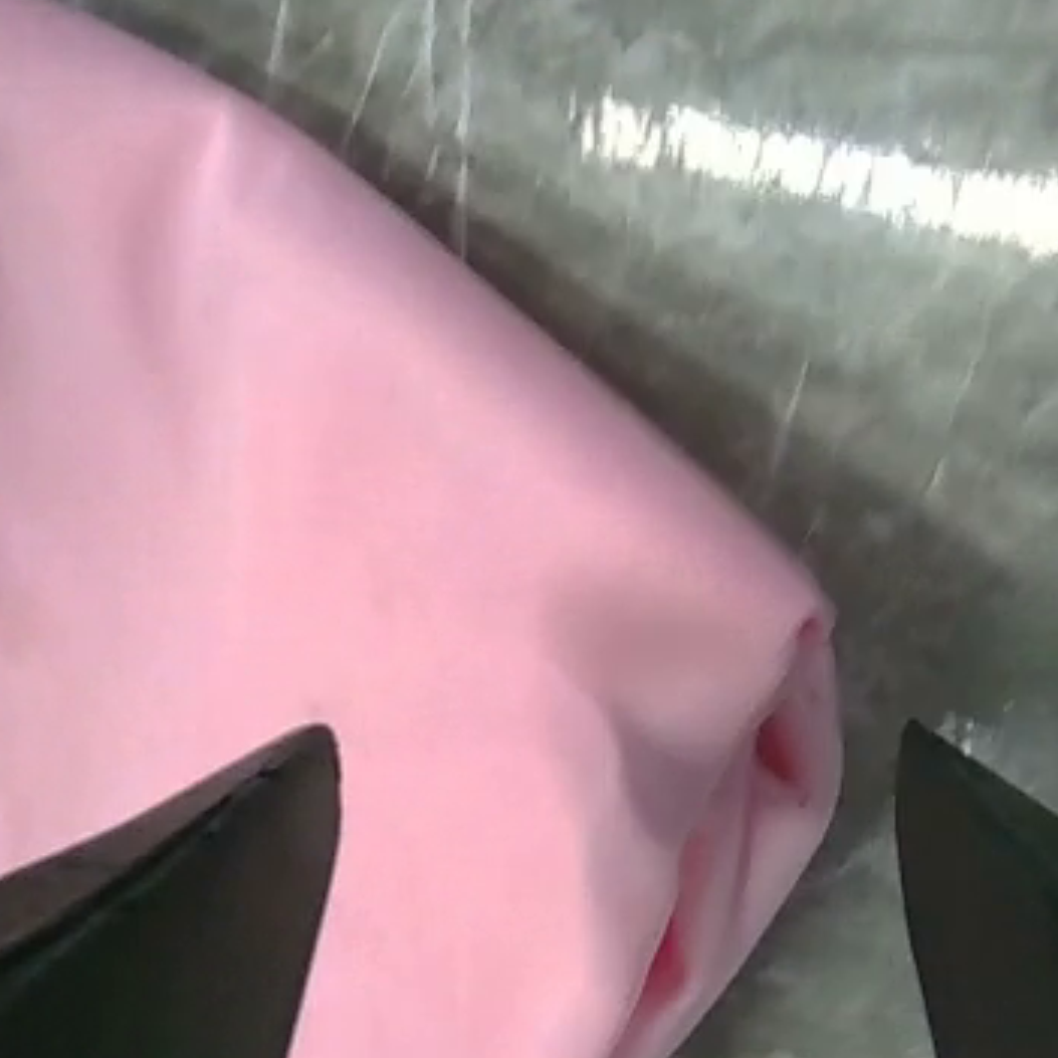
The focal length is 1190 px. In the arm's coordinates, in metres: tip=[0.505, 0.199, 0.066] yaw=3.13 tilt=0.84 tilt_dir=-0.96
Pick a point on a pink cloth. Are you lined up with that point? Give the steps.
Pink cloth: at (179, 465)
Spot straight below the gripper: (660, 731)
Offset right in the picture ≈ -0.110 m
Offset up in the picture ≈ 0.029 m
Picture right, in the arm's axes = (cos(yaw), sin(yaw)) = (cos(3.13), sin(3.13)) = (-1.000, 0.012)
Picture up, in the arm's axes = (-sin(yaw), cos(yaw)) = (-0.012, -1.000)
Move = offset right * picture right + offset up * picture up = -0.110 * (-1.000, 0.012) + 0.029 * (-0.012, -1.000) = (0.110, -0.030) m
New position = tip + move = (0.505, 0.199) + (0.110, -0.030) = (0.615, 0.169) m
Length of the move = sqrt(0.110^2 + (-0.030)^2) = 0.114 m
Lined up (within 0.02 m)? 0.114 >= 0.02, so no
